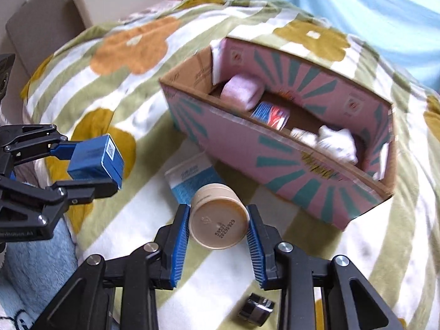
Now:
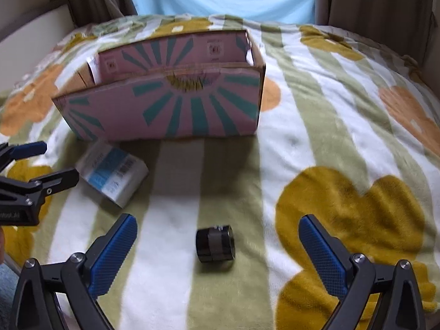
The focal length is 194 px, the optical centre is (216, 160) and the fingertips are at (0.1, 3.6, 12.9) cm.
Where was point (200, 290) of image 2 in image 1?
out of view
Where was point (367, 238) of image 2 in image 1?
out of view
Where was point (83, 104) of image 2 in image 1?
[195, 110]
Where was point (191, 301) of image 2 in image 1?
out of view
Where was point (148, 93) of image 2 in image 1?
[273, 149]
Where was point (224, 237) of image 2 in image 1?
[266, 312]
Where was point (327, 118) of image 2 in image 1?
[403, 240]
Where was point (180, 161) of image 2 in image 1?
[268, 216]
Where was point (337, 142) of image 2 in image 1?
[393, 272]
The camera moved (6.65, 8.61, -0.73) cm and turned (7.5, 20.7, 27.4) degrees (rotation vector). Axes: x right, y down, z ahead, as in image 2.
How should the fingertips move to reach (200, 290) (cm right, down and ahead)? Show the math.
In image 1: out of view, so can't triangulate
Depth by eye ≈ 15.2 cm
Right of the camera ≈ -1.5 cm
Down from the camera ≈ 12.2 cm
From the fingertips = (right, down, depth) − fingertips = (-1.5, 12.2, 15.2) − (0.1, 3.6, 12.9) = (-1.6, 8.6, 2.3) cm
Between the fingers? no
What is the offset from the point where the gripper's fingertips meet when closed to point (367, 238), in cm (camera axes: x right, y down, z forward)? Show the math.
In image 1: out of view, so can't triangulate
Depth by eye ≈ 15.9 cm
Right of the camera ≈ 17.5 cm
Down from the camera ≈ 9.0 cm
From the fingertips = (right, down, depth) − fingertips = (17.5, 9.0, 15.9) − (0.1, 3.6, 12.9) = (17.4, 5.4, 3.0) cm
Between the fingers? no
